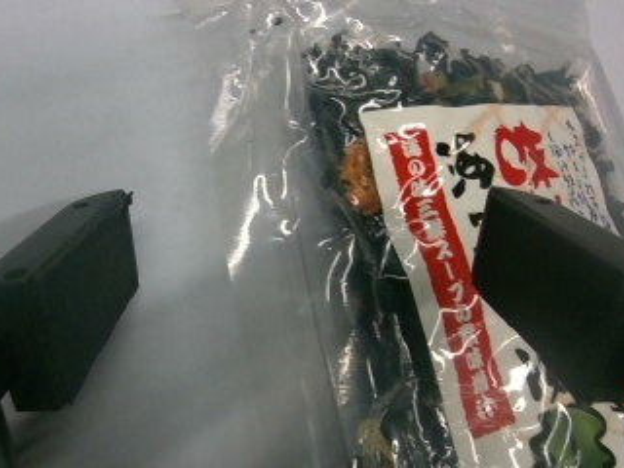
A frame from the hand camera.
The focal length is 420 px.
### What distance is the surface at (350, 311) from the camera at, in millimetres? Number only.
103

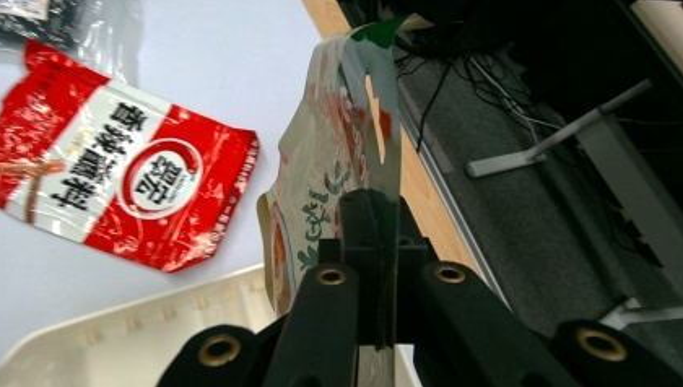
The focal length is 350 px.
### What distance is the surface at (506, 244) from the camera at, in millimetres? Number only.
1438

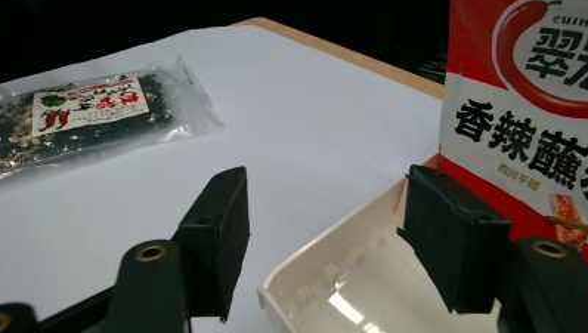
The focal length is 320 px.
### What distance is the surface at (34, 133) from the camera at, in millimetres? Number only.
353

